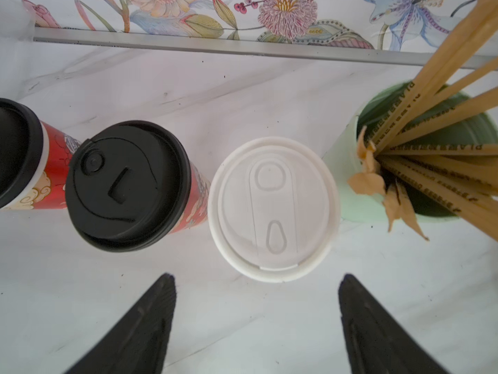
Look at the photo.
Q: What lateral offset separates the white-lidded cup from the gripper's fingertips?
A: right 0.011 m
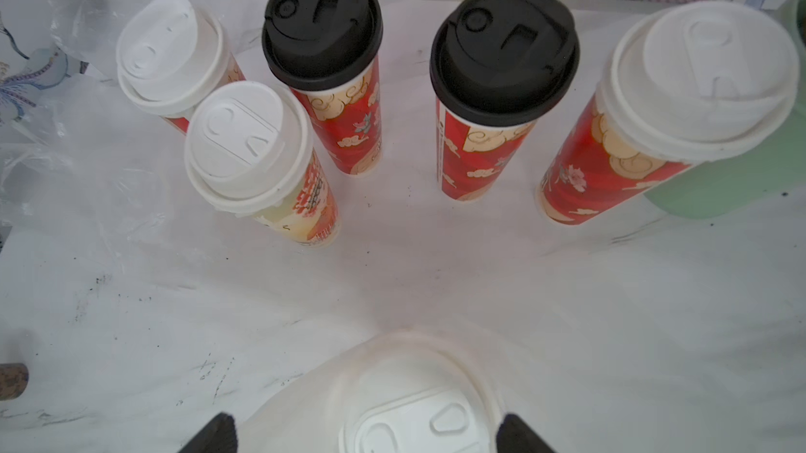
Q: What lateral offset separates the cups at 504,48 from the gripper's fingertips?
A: right 0.082 m
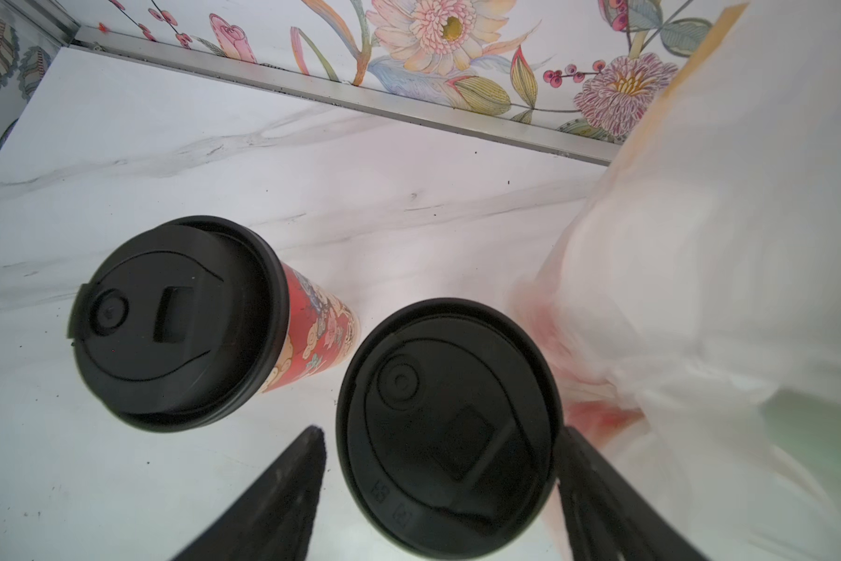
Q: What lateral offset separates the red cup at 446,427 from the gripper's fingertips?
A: right 0.002 m
